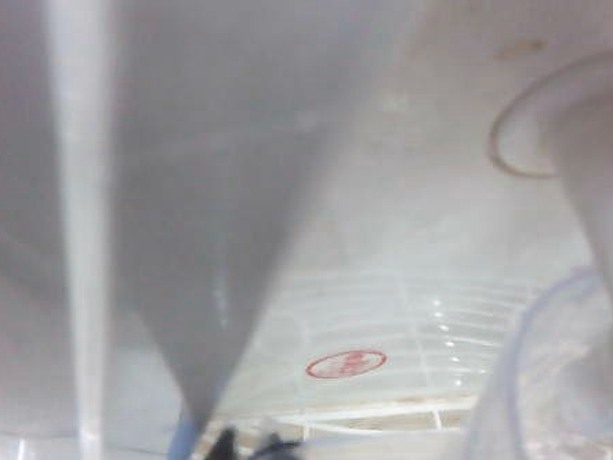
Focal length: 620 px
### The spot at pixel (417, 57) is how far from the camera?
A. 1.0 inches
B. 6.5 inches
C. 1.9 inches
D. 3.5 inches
D

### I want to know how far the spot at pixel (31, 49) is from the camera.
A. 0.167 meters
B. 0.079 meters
B

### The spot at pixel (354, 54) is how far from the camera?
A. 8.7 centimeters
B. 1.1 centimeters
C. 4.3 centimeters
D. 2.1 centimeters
A

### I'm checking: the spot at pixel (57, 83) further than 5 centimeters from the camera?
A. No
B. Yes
B

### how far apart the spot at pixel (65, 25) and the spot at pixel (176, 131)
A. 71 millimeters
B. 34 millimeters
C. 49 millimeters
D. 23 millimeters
D

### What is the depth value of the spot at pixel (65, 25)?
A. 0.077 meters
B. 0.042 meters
A

